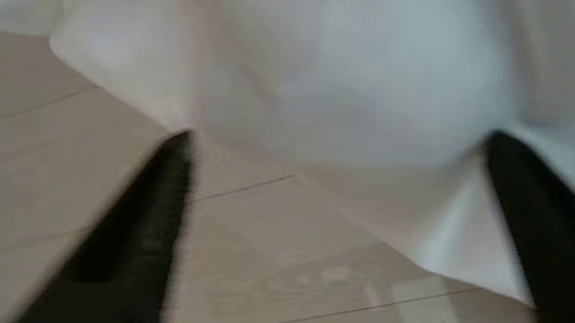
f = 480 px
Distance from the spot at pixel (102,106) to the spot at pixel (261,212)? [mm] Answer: 274
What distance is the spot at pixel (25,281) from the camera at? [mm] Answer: 764
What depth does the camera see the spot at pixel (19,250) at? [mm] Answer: 756
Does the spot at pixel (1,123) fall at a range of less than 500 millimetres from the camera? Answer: No
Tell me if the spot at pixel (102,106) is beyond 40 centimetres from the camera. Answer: Yes
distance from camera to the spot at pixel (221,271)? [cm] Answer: 67.6
